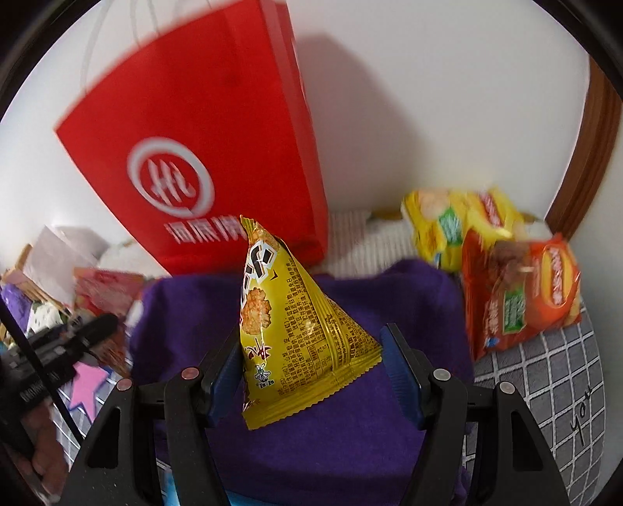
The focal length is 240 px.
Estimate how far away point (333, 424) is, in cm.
17.5
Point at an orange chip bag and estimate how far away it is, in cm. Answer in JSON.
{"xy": [521, 296], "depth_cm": 16.2}
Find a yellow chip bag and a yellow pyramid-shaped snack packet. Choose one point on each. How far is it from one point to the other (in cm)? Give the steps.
Yellow chip bag: at (455, 226), depth ≈ 21.9 cm
Yellow pyramid-shaped snack packet: at (296, 323), depth ≈ 9.0 cm
Gap in the image plane ≈ 16.6 cm
Depth gap = 21.9 - 9.0 = 12.9 cm
Total distance = √(gap in the image plane² + depth gap²) = √(16.6² + 12.9²) = 21.0 cm
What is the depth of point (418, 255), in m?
0.272
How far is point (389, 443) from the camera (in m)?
0.157
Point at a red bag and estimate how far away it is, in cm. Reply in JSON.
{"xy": [202, 155], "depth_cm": 14.6}
